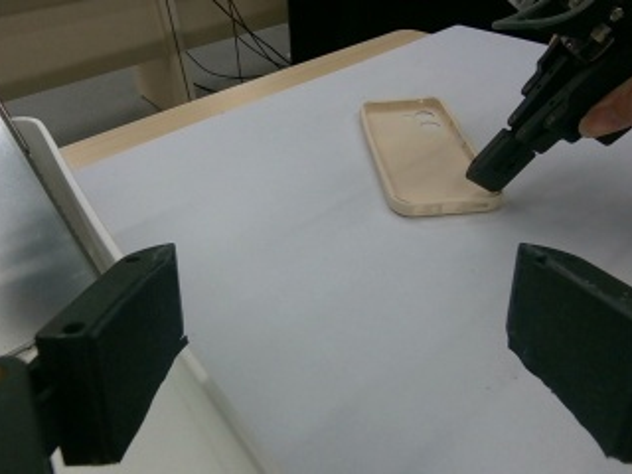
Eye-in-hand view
How far from the camera would you say the cream phone case at column 425, row 153 is in centimeters? No need to be exact.
36 cm or so.
Which one's nearer, the point at column 627, row 143 or the point at column 563, row 362?
The point at column 563, row 362.
Give an estimate of the distance between the cream phone case at column 425, row 153 and the point at column 439, row 263. In centimeters, please. No need to be exact.
Just about 13 cm.
In this photo, does the point at column 261, row 318 lie less than 50 cm from the point the shot was taken from?
Yep.
Camera distance of the point at column 439, row 263 in centimeters? No need to be exact.
The camera is 27 cm from the point at column 439, row 263.
what depth is the point at column 200, row 322 at
In centimeters, please. No need to be exact.
Somewhere near 24 cm.
